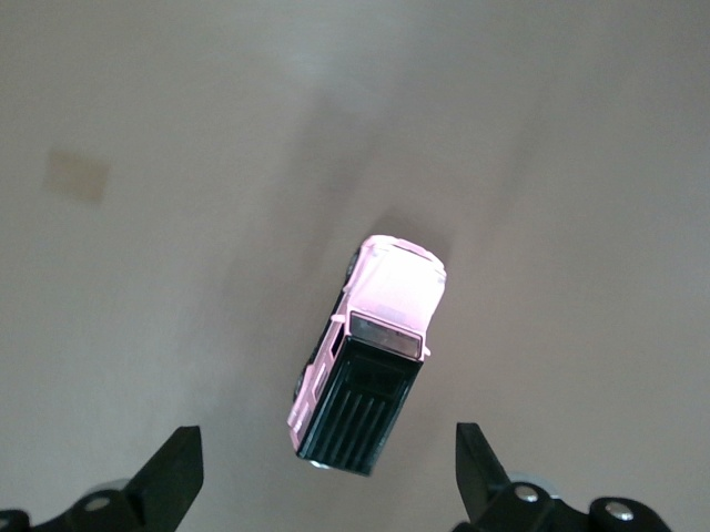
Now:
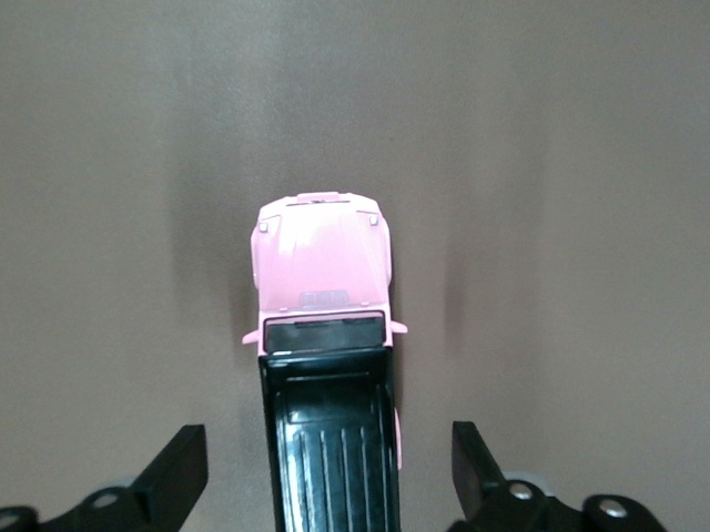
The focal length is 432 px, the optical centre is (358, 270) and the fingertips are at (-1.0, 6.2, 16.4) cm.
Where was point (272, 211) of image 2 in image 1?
[382, 243]
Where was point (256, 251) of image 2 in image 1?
[362, 265]
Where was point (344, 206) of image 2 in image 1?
[427, 262]
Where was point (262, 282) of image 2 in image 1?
[358, 287]
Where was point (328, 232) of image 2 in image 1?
[411, 274]
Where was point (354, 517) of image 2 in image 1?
[351, 450]
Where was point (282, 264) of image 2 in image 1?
[375, 282]
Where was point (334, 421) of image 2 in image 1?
[370, 392]
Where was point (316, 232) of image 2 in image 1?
[404, 271]
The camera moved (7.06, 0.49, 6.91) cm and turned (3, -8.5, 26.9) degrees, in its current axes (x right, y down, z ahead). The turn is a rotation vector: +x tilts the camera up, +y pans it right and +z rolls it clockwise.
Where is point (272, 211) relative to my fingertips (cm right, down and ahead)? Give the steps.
In image 1: (382, 243)
Lens distortion: small
With the camera's turn undone = (382, 243) rotated by (-3, 8.5, -26.9) degrees = (435, 242)
Disparity in x = 435 - 272 = 163 px
Pixels from centre = 435 - 358 = 77 px
Depth = (focal length * move right - pixels from centre * move ahead) / disparity = (432 * 7.06 - 77 * 6.91) / 163 = (3049.92 - 532.07) / 163 = 2517.85 / 163 = 15.4 cm
Right of the camera = (x - centre x) * depth / focal length = (272 - 358) * 15.4 / 432 = -3.1 cm
Down from the camera = (y - centre y) * depth / focal length = (211 - 270) * 15.4 / 432 = -2.1 cm
From the fingertips = (right, down, depth) - fingertips = (-3.1, -2.1, 15.4) - (-1.0, 6.2, 16.4) = (-2.1, -8.3, -1.0) cm
Would the fingertips close on that exact spot? no
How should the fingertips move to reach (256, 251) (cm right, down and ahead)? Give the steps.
In image 1: (362, 265)
Lens distortion: small
With the camera's turn undone = (362, 265) rotated by (-3, 8.5, -26.9) degrees = (427, 271)
Disparity in x = 427 - 256 = 171 px
Pixels from centre = 427 - 358 = 69 px
Depth = (focal length * move right - pixels from centre * move ahead) / disparity = (432 * 7.06 - 69 * 6.91) / 171 = (3049.92 - 476.79) / 171 = 2573.13 / 171 = 15.0 cm
Right of the camera = (x - centre x) * depth / focal length = (256 - 358) * 15.0 / 432 = -3.5 cm
Down from the camera = (y - centre y) * depth / focal length = (251 - 270) * 15.0 / 432 = -0.7 cm
From the fingertips = (right, down, depth) - fingertips = (-3.5, -0.7, 15.0) - (-1.0, 6.2, 16.4) = (-2.5, -6.9, -1.4) cm
Would the fingertips close on that exact spot? no
